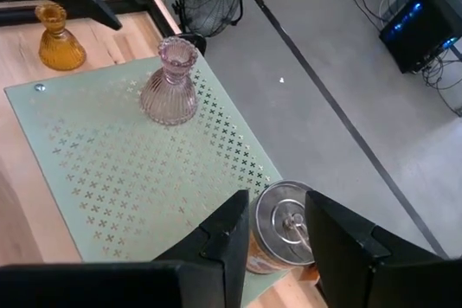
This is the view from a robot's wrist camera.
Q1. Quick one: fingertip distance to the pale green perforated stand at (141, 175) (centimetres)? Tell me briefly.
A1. 23.4 centimeters away.

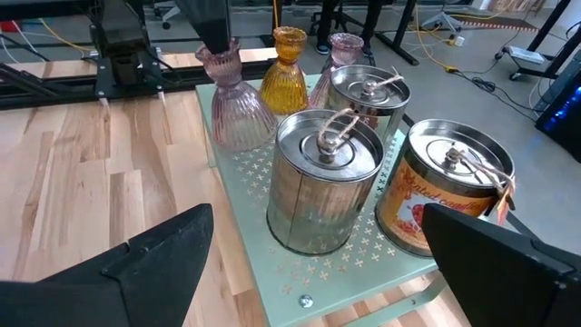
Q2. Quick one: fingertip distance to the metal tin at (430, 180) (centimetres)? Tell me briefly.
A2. 12.4 centimeters away.

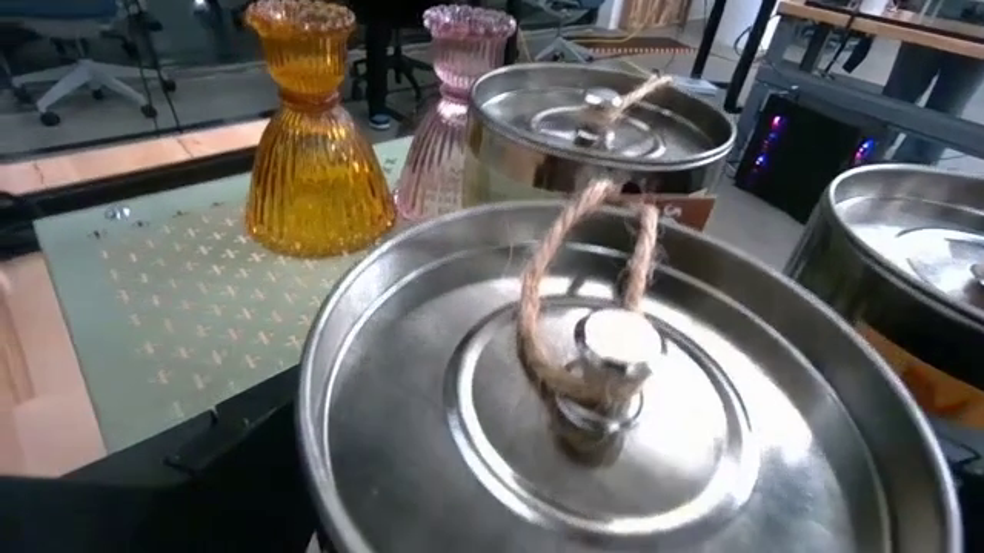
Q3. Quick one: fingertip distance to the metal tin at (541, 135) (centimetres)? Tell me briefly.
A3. 5.4 centimeters away.

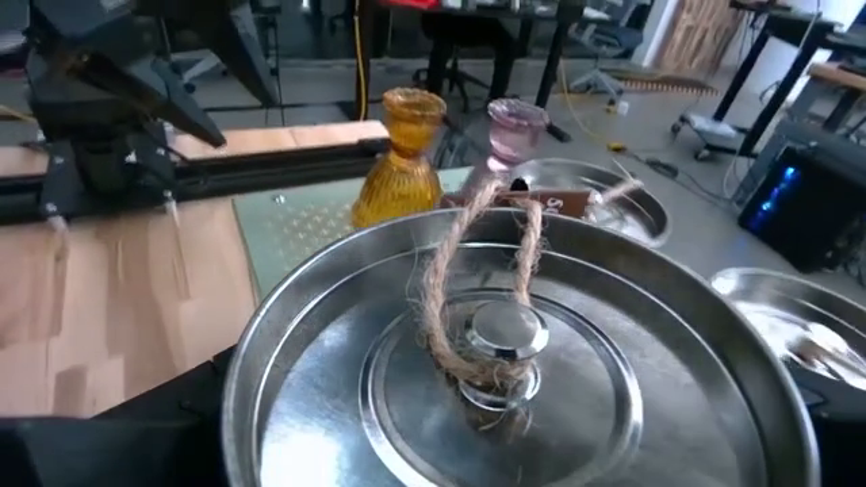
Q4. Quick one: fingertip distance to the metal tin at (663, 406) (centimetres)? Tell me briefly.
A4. 4.4 centimeters away.

